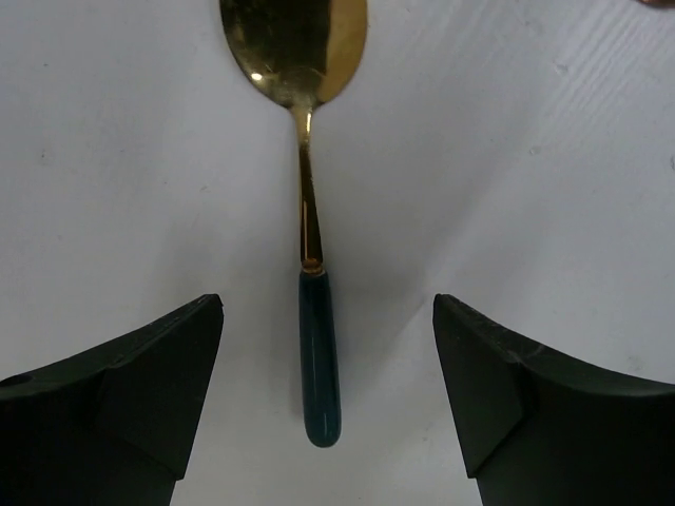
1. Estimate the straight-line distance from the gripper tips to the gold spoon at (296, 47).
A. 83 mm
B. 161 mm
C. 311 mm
A
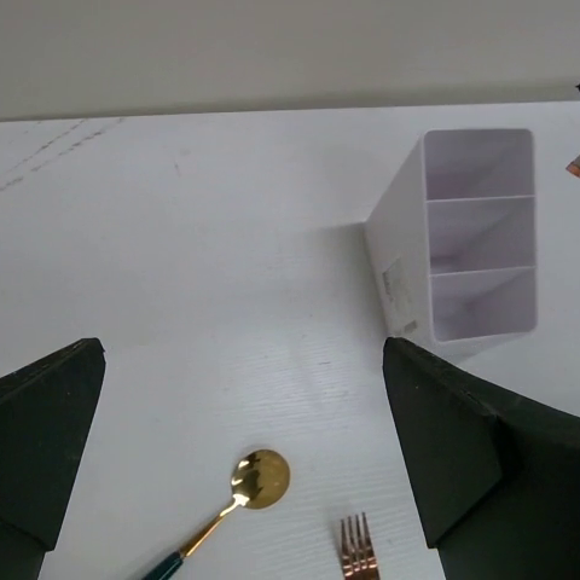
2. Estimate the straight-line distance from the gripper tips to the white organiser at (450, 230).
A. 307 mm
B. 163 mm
A
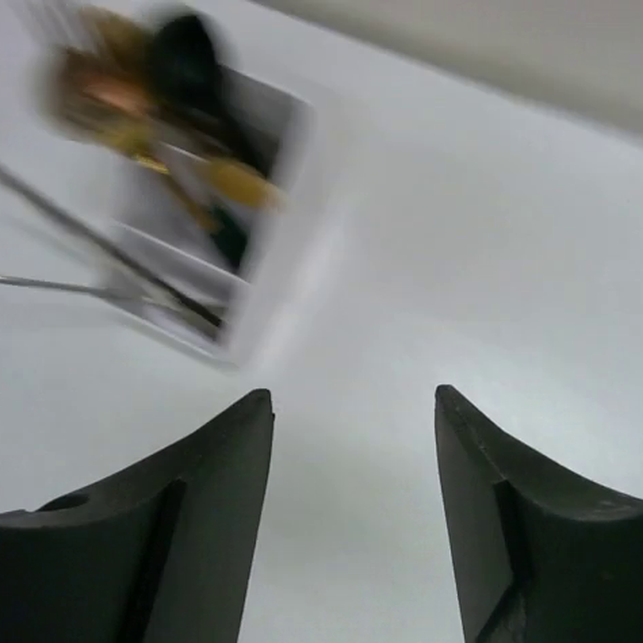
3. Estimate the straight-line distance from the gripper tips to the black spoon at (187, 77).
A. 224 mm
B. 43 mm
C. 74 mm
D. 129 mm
A
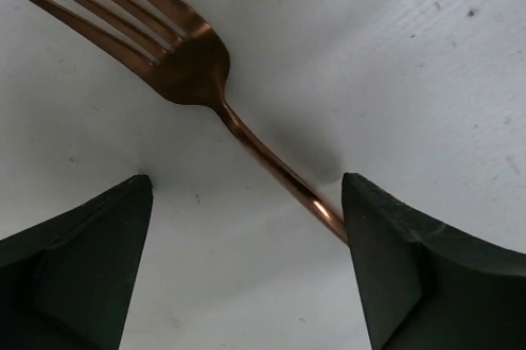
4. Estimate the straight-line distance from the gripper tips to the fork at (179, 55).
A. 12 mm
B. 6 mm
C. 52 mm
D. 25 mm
C
